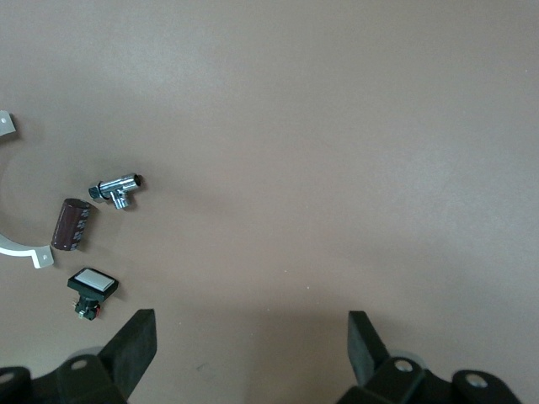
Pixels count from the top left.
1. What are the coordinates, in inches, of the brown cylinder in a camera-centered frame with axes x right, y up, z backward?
(-9.7, -0.9, -15.6)
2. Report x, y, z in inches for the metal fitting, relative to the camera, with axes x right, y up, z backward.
(-7.2, 0.8, -15.4)
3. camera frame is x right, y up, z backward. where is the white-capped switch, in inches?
(-8.8, -3.8, -15.9)
